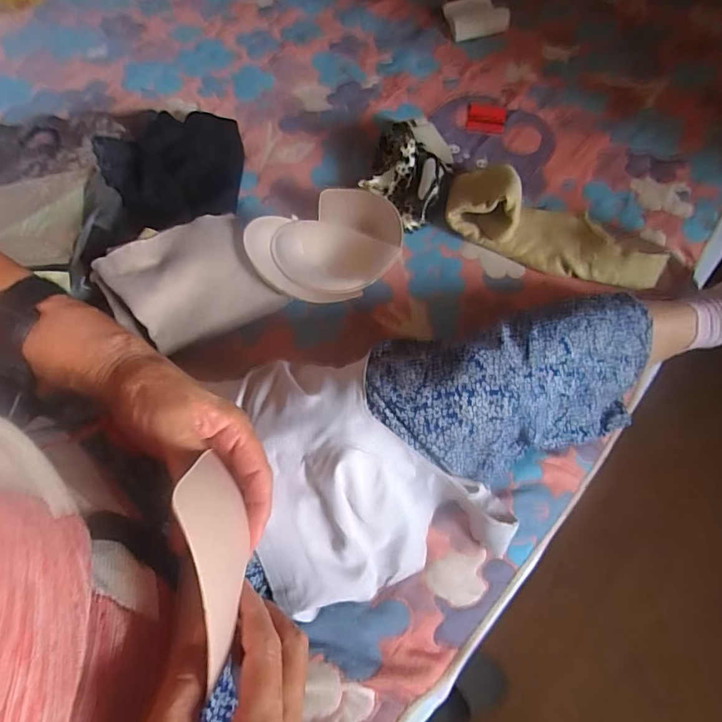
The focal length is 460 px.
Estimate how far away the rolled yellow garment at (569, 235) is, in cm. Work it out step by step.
Endpoints: (450, 185), (655, 287)
Actual size ≈ 30.7 cm
Size in pixels = √((655 - 450)² + (287 - 185)²) = 229 px
Distance = focal length × actual size / size in pixels = 460 × 30.7 / 229 = 61.7 cm
